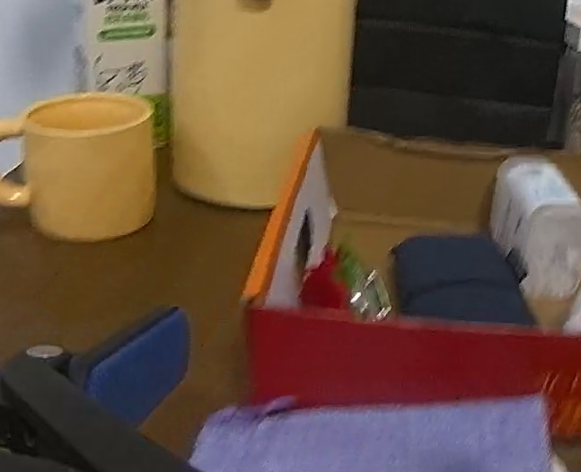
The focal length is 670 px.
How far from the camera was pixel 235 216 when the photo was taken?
48.7cm

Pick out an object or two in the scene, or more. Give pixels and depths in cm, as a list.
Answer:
- table (67, 310): 37.1 cm
- red box (435, 368): 25.6 cm
- purple cloth (373, 449): 25.3 cm

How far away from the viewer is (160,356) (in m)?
0.132

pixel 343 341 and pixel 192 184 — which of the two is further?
pixel 192 184

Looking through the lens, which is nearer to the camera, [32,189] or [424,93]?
[32,189]

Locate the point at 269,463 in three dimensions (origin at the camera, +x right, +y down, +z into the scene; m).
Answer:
(-0.010, 0.089, 0.251)

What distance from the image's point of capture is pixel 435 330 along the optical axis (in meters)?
0.247

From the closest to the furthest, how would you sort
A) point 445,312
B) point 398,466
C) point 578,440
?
1. point 398,466
2. point 578,440
3. point 445,312

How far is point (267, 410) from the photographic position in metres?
0.272

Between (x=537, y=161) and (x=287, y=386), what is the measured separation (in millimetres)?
249

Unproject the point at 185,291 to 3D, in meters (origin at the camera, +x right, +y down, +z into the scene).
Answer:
(-0.063, 0.033, 0.397)

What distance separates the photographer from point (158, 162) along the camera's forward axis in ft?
1.867

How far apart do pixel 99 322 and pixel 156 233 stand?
108 mm

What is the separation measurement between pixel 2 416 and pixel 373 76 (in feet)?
1.763

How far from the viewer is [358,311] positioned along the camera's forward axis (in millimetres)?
318

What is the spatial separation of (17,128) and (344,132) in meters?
0.226

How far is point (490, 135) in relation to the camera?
23.14 inches

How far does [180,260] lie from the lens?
427mm
